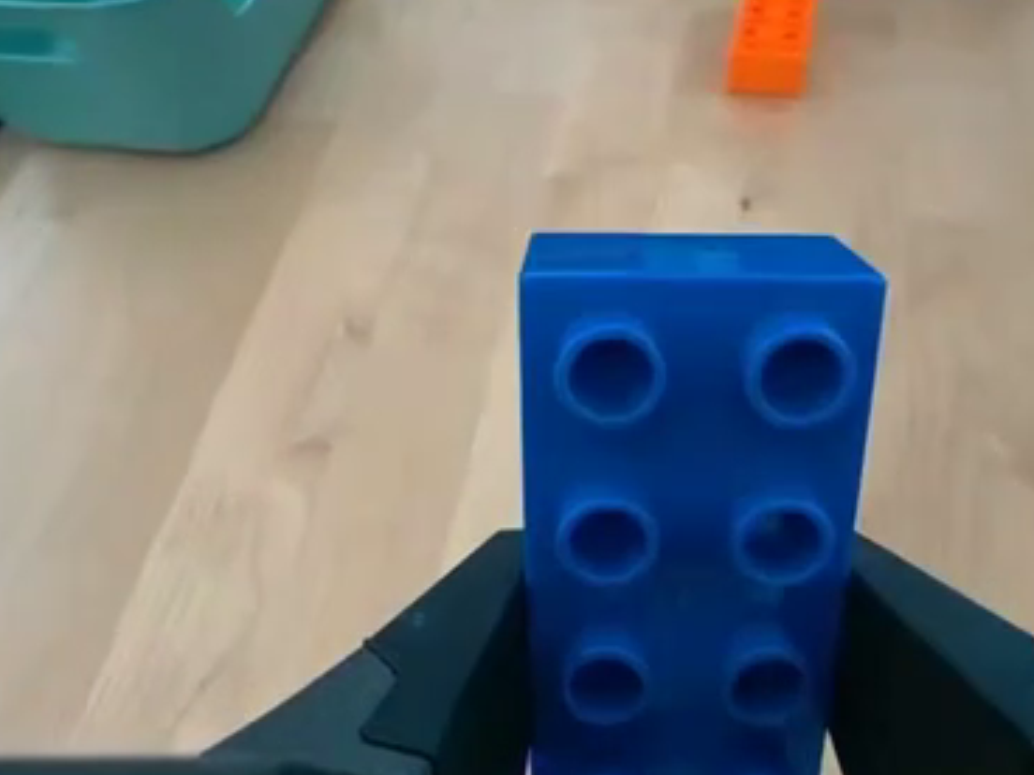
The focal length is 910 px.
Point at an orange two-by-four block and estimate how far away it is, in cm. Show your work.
Pixel: (771, 29)
Endpoints: (737, 22), (812, 35)
Size in the image = sqrt((812 - 737)**2 + (35 - 22)**2) = 76 px
Real size ~ 3.1 cm
Distance from the camera = focal length * real size / size in the image = 910 * 3.1 / 76 = 37.1 cm
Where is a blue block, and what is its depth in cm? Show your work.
Pixel: (698, 335)
Endpoints: (526, 537), (849, 537)
Size in the image = 849 - 526 = 323 px
Real size ~ 3.0 cm
Distance from the camera = focal length * real size / size in the image = 910 * 3.0 / 323 = 8.5 cm
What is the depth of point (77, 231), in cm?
36.1
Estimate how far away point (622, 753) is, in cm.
9.3
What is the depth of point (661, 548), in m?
0.09
